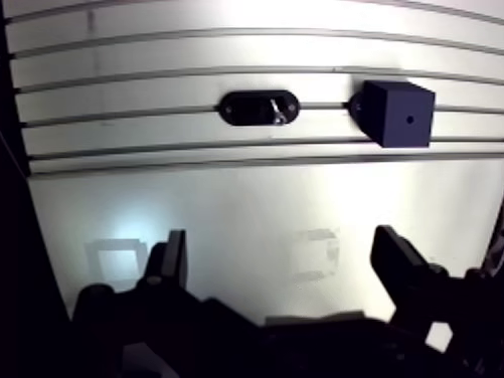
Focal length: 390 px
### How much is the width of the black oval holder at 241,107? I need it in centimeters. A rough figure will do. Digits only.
5

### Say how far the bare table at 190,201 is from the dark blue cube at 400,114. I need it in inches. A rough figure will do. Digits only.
12

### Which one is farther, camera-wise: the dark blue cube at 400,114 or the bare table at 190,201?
bare table

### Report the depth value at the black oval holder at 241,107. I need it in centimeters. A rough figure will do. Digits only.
48

